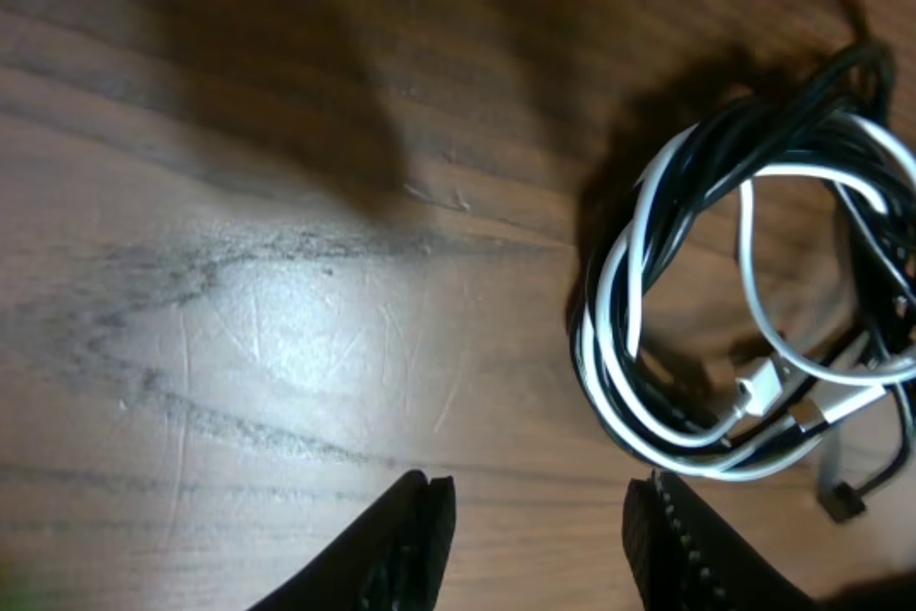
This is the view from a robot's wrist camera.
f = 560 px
How long is a straight line from the fingertips to the small white plug @ (768, 391) in inches? Tell me briefly.
=> 4.5 inches.
